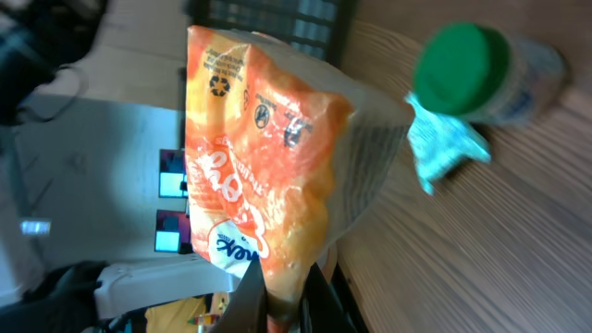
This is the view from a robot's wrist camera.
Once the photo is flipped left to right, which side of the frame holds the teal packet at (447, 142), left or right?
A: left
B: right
A
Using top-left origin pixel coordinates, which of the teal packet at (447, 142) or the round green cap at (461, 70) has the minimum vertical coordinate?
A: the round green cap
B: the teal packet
A
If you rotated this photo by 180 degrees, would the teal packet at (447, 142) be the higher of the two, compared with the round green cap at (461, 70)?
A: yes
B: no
A
